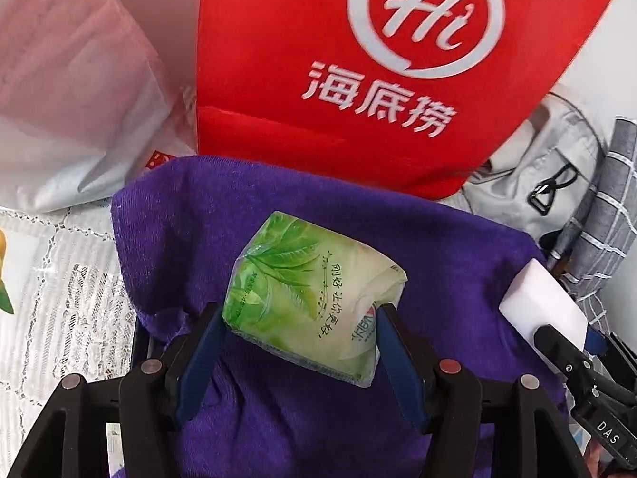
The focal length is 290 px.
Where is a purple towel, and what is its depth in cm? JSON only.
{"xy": [284, 441], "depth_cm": 13.3}
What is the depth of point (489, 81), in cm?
13.2
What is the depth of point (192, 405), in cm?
6.9
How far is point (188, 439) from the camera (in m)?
0.12
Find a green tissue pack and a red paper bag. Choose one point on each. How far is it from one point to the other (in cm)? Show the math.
Green tissue pack: pixel (305, 290), depth: about 11.5 cm
Red paper bag: pixel (379, 46), depth: about 12.6 cm
Gap across the image: about 12.7 cm
Depth gap = 12.6 - 11.5 = 1.1 cm
Total distance = sqrt(gap across the image^2 + depth gap^2) = sqrt(12.7^2 + 1.1^2) = 12.7 cm
